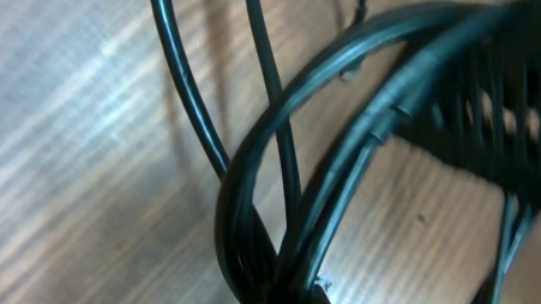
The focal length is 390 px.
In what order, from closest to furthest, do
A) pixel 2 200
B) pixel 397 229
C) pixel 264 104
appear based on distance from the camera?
pixel 2 200 < pixel 264 104 < pixel 397 229

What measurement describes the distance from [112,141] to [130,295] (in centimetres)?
7.6

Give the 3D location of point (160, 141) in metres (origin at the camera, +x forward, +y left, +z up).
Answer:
(0.201, 0.055, 0.005)

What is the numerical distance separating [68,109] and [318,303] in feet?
0.529

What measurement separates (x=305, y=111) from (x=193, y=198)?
3.09 inches

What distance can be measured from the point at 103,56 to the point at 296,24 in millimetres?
103

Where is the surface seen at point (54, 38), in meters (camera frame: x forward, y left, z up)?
(0.189, 0.100, 0.053)

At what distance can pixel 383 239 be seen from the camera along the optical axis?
237 mm

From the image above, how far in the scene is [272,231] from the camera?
21.7 centimetres

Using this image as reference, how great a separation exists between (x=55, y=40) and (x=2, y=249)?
0.324 ft

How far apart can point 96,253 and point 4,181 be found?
51 millimetres

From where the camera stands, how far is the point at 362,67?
0.235 metres

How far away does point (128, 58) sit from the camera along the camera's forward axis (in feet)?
0.650

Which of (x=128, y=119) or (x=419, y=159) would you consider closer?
(x=128, y=119)

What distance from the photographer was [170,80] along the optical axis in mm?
203

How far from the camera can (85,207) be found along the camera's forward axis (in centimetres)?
19.0

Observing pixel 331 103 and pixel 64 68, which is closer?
pixel 64 68

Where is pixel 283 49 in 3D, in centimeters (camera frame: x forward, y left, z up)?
(22.1, -0.8, 5.8)

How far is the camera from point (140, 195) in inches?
7.78

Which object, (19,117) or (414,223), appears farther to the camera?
(414,223)

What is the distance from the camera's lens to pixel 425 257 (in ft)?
0.805

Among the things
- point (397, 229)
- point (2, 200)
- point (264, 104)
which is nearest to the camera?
point (2, 200)

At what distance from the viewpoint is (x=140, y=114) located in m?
0.199
